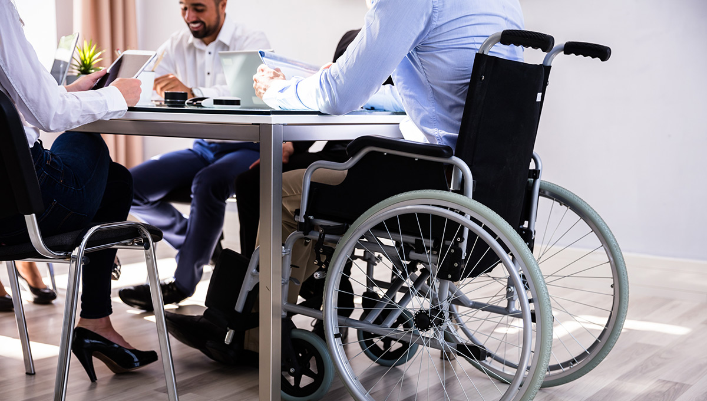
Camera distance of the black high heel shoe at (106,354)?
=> 2774 millimeters, roughly.
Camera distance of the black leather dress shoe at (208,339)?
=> 2789 millimeters, roughly.
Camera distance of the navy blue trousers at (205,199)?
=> 3477 millimeters, roughly.
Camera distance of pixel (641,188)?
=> 3990 millimeters, roughly.
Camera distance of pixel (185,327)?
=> 2817 millimeters, roughly.
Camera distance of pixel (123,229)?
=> 2429 millimeters, roughly.
